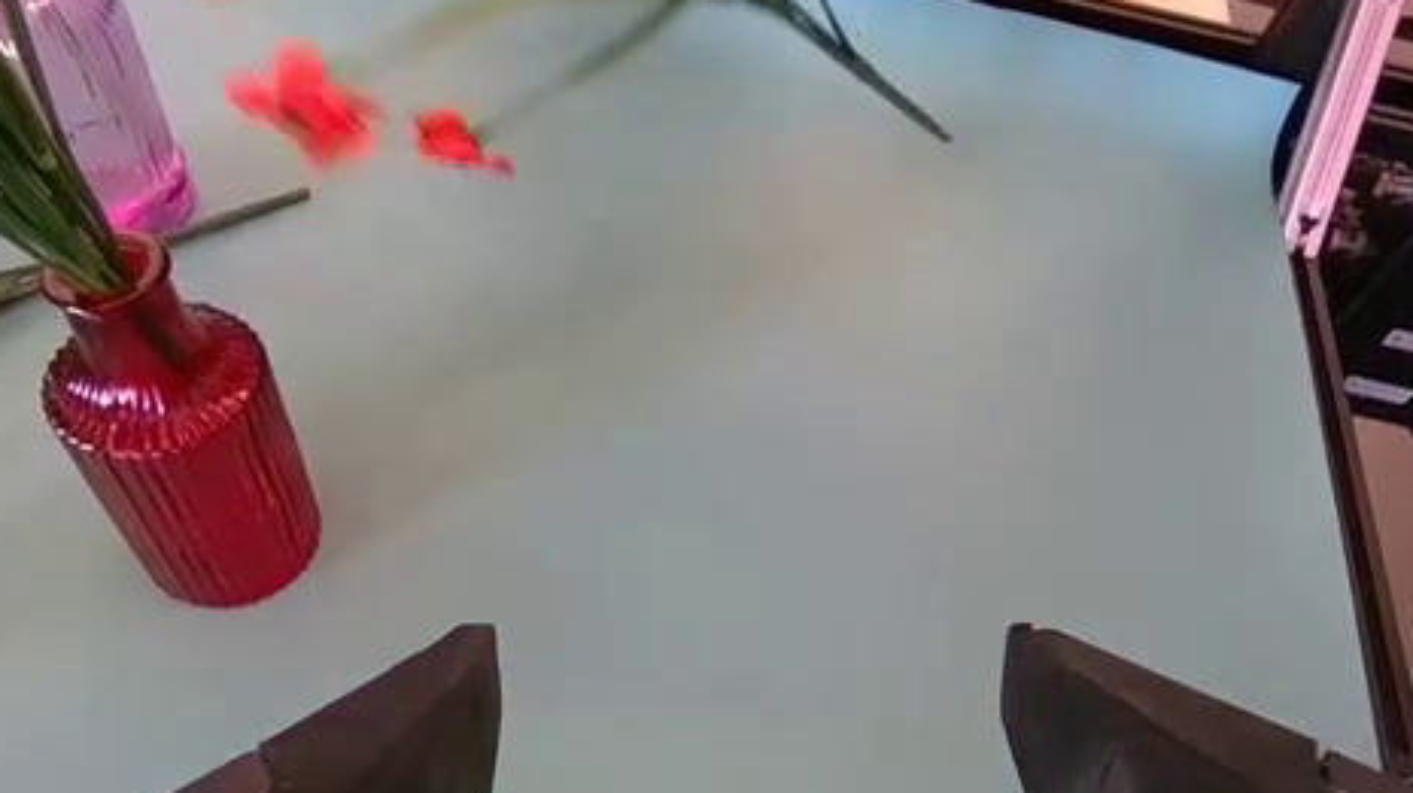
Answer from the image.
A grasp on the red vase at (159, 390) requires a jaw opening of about 0.06m.
